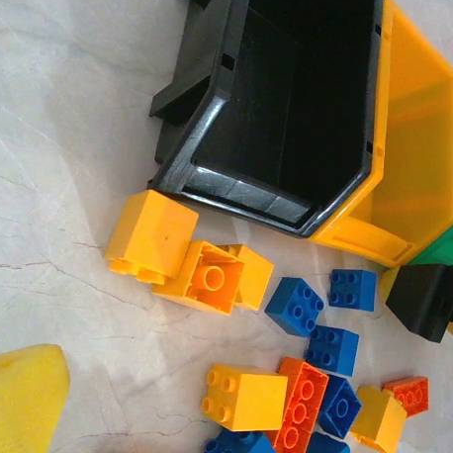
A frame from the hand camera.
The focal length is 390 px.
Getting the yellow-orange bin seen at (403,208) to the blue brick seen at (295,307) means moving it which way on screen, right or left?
left
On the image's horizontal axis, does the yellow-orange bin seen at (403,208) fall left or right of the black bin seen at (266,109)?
right
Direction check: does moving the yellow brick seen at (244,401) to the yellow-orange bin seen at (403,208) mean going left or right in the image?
right
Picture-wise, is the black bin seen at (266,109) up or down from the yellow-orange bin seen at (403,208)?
up
